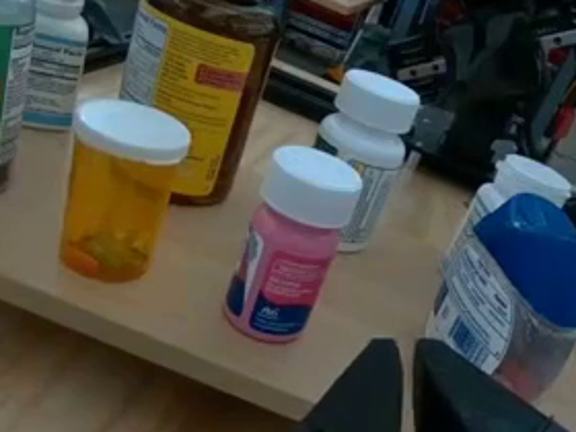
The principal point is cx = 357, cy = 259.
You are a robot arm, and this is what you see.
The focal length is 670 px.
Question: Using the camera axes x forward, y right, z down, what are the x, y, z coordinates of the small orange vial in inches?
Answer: (10.0, -3.4, -1.8)

